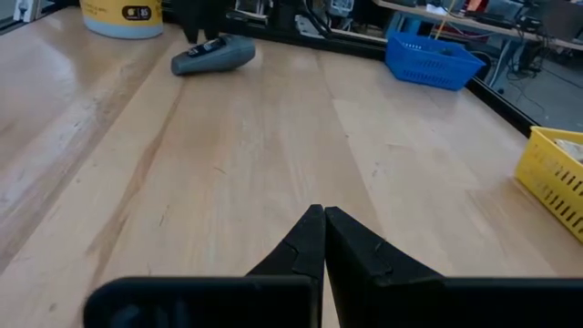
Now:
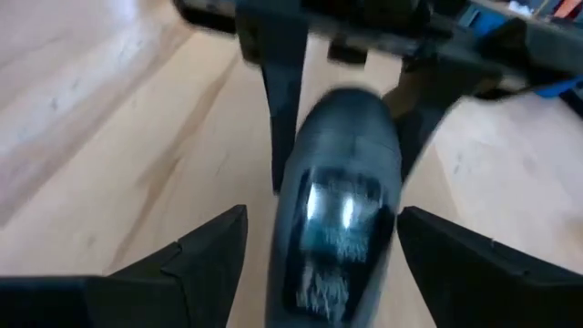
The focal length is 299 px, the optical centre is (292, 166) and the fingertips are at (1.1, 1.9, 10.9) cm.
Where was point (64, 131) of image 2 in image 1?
[16, 220]
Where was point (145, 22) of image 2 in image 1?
[81, 102]
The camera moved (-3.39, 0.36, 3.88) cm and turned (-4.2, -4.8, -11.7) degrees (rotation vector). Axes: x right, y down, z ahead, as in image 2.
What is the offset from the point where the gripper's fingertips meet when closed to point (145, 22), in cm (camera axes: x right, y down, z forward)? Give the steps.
Same point in image 1: (81, 102)
Lens distortion: small
With the camera's turn undone = (81, 102) rotated by (4.2, 4.8, 11.7) degrees = (131, 45)
Disparity in y = 45 - 22 = 23 px
Pixels from centre = 45 - 166 = -121 px
Depth = (focal length · move down - pixels from centre · move ahead) / disparity = (299 · 0.36 - (-121) · 3.88) / 23 = (107.64 - (-469.48)) / 23 = 577.12 / 23 = 25.1 cm
Right of the camera ≈ -12.5 cm
Down from the camera ≈ -12.3 cm
Offset = (right, down, depth) - fingertips = (-12.5, -12.3, 25.1) - (1.1, 1.9, 10.9) = (-13.6, -14.2, 14.2) cm
Between the fingers? no
